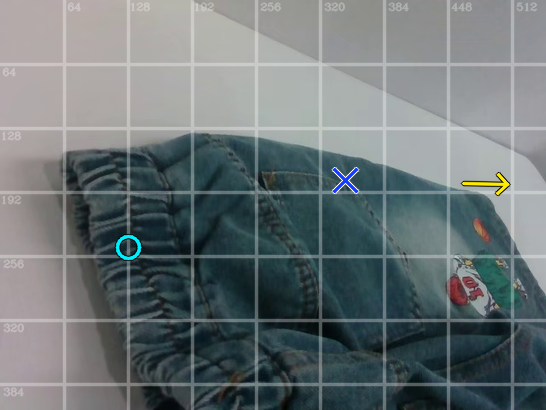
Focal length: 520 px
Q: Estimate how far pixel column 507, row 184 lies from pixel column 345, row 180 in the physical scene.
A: Best guess: 41.0 centimetres.
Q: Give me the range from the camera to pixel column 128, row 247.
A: Around 23.5 centimetres.
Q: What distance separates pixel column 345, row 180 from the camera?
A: Depth: 41.4 centimetres.
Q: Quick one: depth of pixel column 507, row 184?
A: Pixel column 507, row 184 sits about 72.4 centimetres away.
